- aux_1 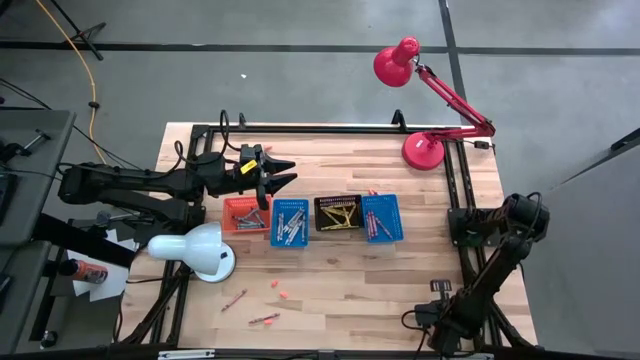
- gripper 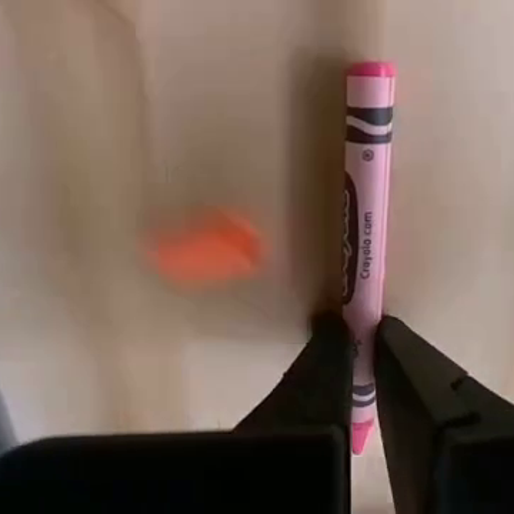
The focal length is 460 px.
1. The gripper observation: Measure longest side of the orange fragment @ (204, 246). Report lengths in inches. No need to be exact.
1
